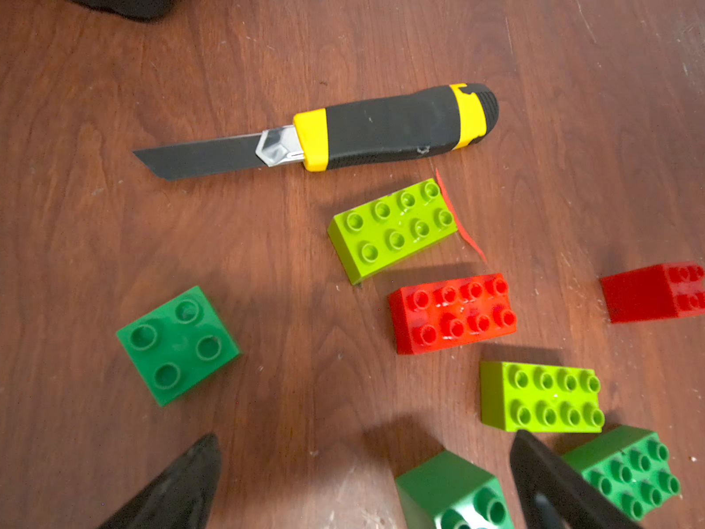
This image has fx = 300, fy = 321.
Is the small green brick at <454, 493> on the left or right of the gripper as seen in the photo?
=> right
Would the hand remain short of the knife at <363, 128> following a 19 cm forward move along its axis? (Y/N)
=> N
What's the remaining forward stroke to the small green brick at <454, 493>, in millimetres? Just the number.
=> 6
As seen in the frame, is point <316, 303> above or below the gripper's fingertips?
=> above
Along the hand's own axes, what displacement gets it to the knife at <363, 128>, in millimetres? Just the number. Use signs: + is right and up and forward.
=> [-3, 81, 118]
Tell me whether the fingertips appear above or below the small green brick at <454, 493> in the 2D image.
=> above
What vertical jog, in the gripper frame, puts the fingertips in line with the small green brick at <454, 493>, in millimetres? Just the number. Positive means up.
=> -39
